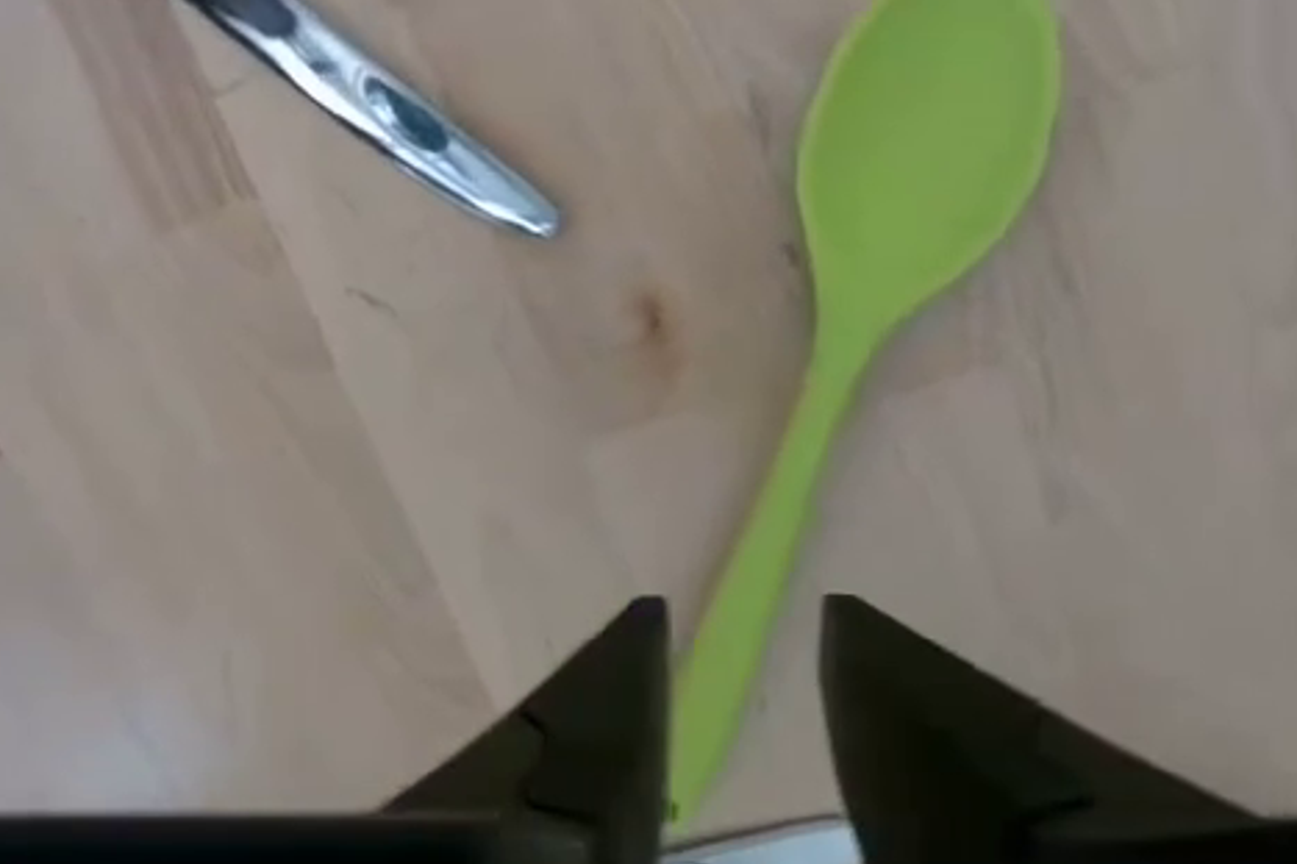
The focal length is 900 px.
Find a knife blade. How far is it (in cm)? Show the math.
Position in the image: (362, 98)
Opposite edges: (338, 124), (383, 67)
Apparent size = √((383 − 338)² + (124 − 67)²) = 73 px
Physical size ≈ 1.5 cm
Distance = focal length × physical size / apparent size = 900 × 1.5 / 73 = 18.5 cm
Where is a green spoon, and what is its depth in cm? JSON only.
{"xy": [876, 334], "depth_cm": 18.2}
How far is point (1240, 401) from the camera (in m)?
0.186
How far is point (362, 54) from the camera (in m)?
0.184
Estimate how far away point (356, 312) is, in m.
0.203
